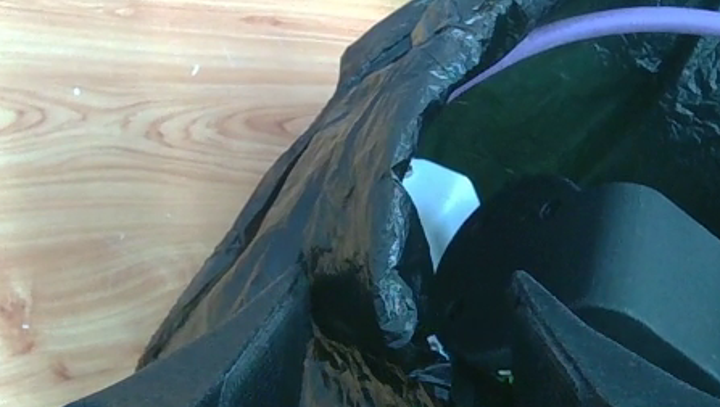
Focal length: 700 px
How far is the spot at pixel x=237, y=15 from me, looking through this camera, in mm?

420 millimetres

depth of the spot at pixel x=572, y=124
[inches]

10.3 inches

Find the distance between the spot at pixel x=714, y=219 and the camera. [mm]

261 millimetres

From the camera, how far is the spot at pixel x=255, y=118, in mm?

407 millimetres

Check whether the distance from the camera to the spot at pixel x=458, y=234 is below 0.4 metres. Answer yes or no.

yes

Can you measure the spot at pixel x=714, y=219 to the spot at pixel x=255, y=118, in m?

0.252 metres

